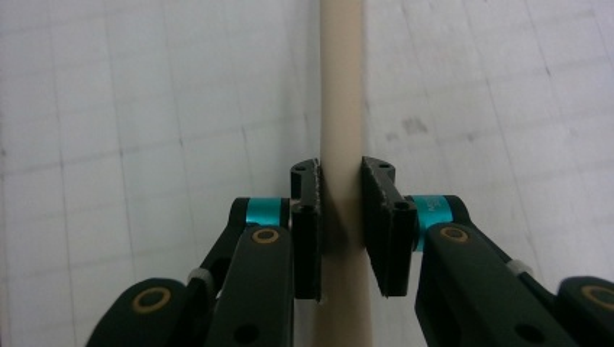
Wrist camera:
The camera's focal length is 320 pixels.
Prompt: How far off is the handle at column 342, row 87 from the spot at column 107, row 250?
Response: 10.3 cm

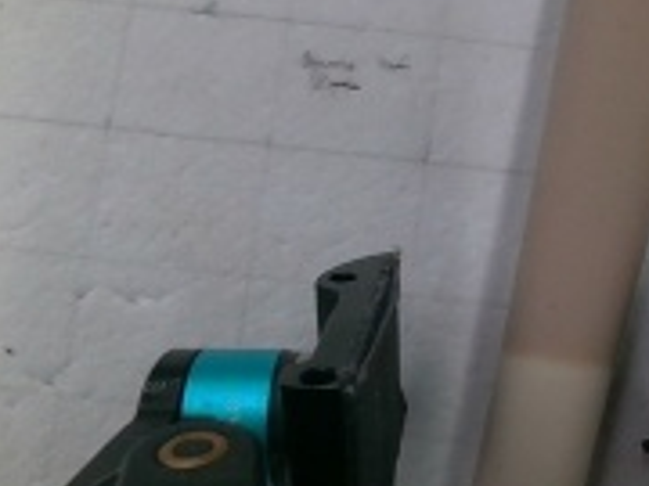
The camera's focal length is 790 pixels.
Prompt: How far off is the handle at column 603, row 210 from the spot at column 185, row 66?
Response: 6.6 cm

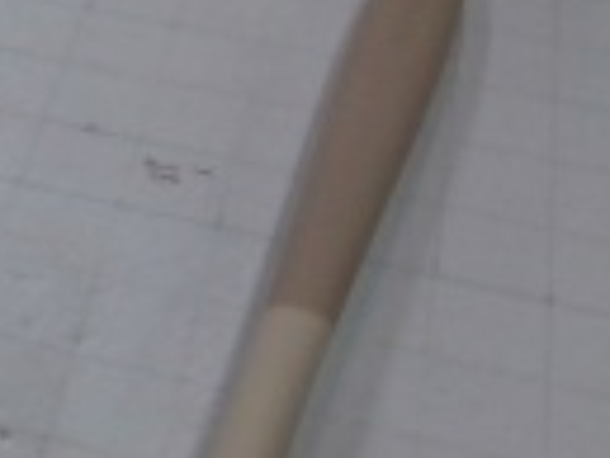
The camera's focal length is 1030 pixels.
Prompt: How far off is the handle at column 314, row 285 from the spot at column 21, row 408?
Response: 6.5 cm

